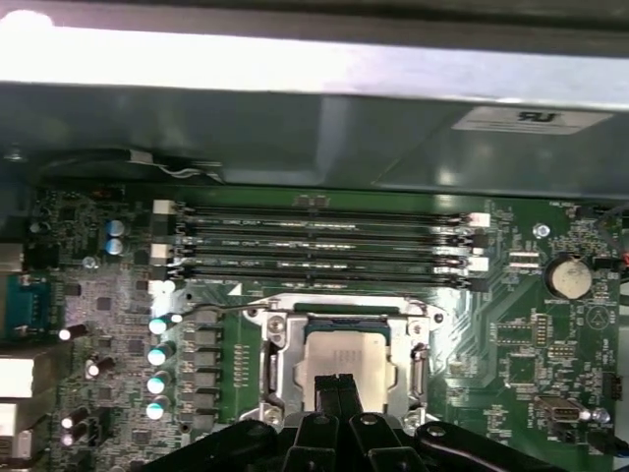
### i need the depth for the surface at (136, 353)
7.6 inches

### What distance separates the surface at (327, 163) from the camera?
5.8 inches

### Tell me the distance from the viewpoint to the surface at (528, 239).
7.9 inches

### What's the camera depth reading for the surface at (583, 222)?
7.9 inches

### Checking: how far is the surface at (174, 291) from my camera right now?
7.7 inches

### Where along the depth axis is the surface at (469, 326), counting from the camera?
7.8 inches

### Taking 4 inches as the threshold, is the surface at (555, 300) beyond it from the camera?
yes

